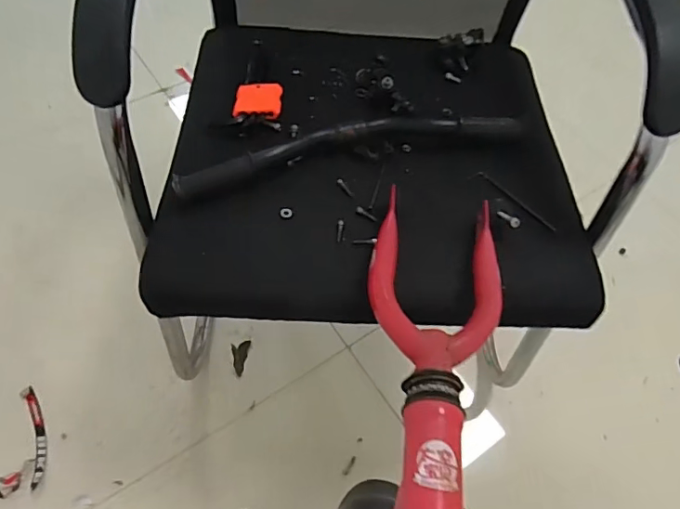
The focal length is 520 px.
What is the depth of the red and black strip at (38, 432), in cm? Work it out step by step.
Opposite edges: (30, 386), (39, 485)
Physical span ≈ 16.4 cm
Apparent span = √((39 − 30)² + (485 − 386)²) = 99 px
Distance = focal length × physical span ÷ apparent span = 520 × 16.4 ÷ 99 = 86.1 cm
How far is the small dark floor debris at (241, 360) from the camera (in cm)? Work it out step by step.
Opposite edges: (236, 345), (240, 377)
Physical span ≈ 6.0 cm
Apparent span = √((240 − 236)² + (377 − 345)²) = 32 px
Distance = focal length × physical span ÷ apparent span = 520 × 6.0 ÷ 32 = 97.5 cm
